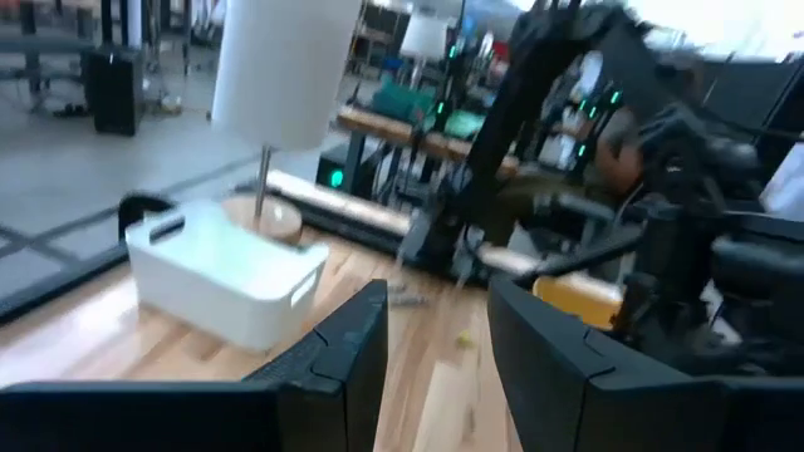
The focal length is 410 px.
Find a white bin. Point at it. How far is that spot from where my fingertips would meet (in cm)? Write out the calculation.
Where the fingertips would meet: pixel (442, 300), depth ≈ 11.0 cm
White bin: pixel (210, 283), depth ≈ 40.9 cm
Ahead = object depth - fingertip depth = 40.9 - 11.0 = 29.9 cm
Right of the fingertips ≈ -20.6 cm
Down from the fingertips ≈ 3.5 cm
Total distance = √(ahead² + right² + down²) = √(29.9² + (-20.6)² + 3.5²) = 36.5 cm
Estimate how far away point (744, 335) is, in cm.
29.2
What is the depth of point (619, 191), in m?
1.766
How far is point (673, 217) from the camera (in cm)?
33.8
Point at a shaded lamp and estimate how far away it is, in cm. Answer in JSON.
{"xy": [285, 35], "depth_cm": 47.9}
